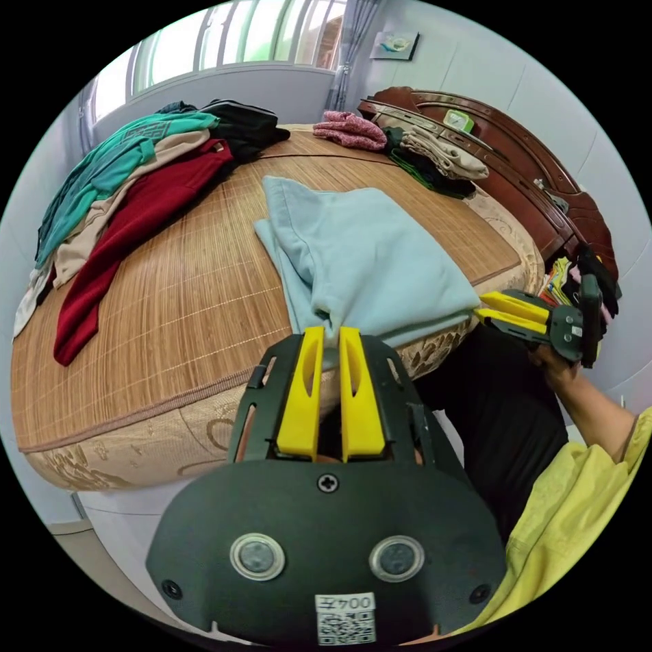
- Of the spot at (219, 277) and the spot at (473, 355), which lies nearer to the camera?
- the spot at (219, 277)
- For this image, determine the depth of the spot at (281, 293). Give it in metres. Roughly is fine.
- 0.28 m
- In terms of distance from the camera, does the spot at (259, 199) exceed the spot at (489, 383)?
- yes
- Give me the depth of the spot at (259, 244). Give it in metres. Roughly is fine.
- 0.32 m
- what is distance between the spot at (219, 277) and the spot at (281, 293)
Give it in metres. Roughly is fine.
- 0.11 m
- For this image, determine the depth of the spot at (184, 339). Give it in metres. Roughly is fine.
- 0.22 m
